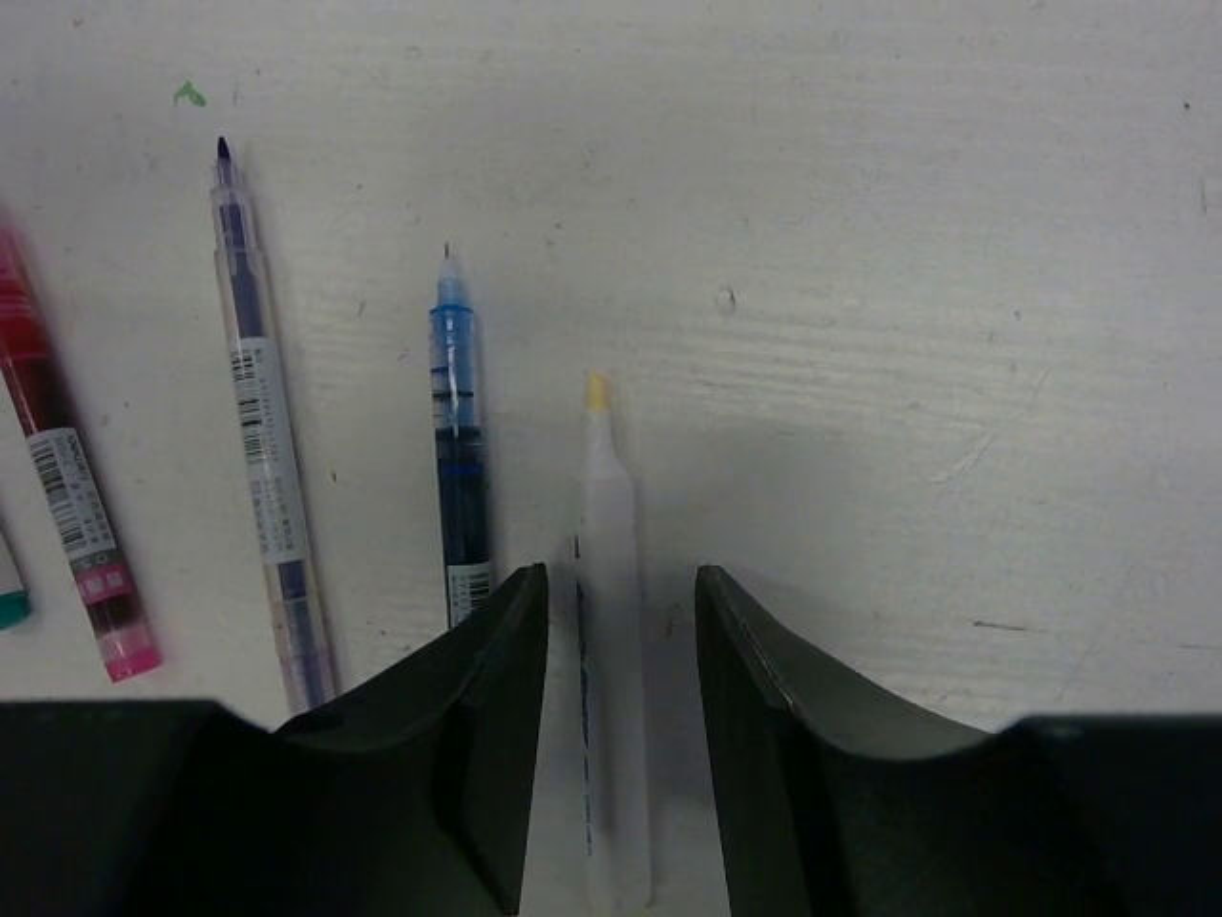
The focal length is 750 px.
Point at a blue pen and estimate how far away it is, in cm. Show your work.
Location: (455, 440)
Edges: (433, 437), (483, 434)
Apparent span = √((483 - 433)² + (437 - 434)²) = 50 px
Actual span ≈ 1.0 cm
Depth = focal length · actual span / apparent span = 750 · 1.0 / 50 = 15.0 cm
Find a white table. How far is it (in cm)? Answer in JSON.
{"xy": [917, 230], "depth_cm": 14.6}
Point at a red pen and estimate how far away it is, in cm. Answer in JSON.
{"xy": [58, 478], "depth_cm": 16.8}
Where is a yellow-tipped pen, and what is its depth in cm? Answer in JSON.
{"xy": [608, 497], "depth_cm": 15.6}
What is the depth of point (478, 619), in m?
0.114
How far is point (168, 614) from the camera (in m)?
0.173
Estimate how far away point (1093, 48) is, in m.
0.140
